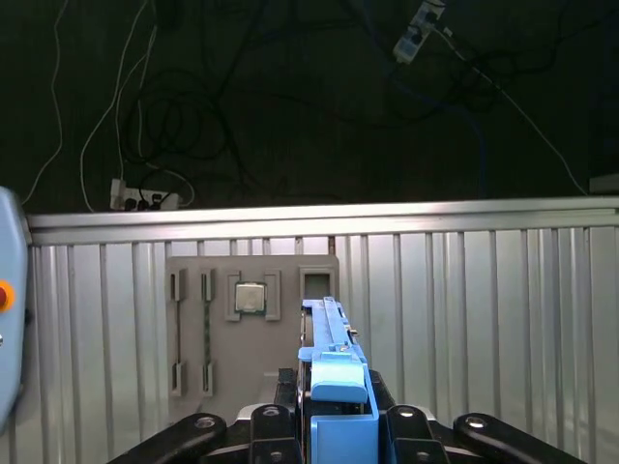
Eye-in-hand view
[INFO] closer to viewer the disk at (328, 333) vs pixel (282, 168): disk at (328, 333)
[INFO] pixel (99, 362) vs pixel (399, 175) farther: pixel (399, 175)
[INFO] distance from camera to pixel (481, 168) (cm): 131
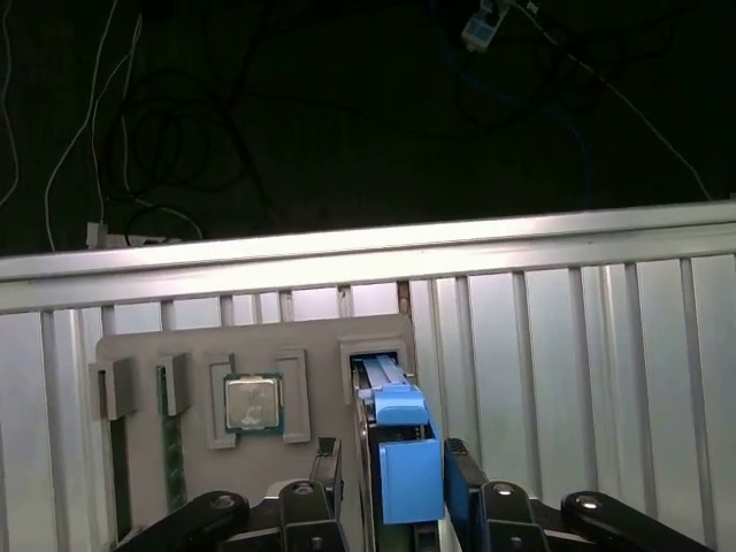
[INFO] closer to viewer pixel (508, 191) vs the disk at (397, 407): disk at (397, 407)
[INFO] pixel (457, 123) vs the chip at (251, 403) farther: pixel (457, 123)
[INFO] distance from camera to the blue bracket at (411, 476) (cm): 15
